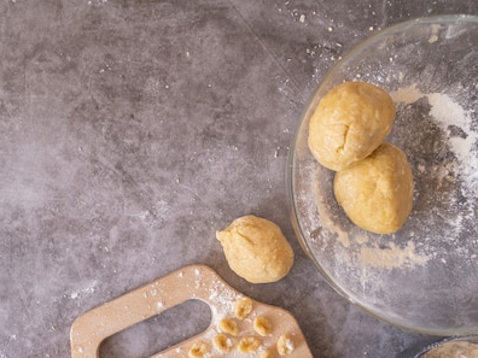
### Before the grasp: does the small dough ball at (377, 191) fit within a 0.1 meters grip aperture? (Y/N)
Y

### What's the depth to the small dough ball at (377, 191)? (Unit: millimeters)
668 millimeters

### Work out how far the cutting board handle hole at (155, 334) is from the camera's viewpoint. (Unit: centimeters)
74.5 centimeters

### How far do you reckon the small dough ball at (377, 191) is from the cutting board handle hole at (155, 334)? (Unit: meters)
0.193 meters

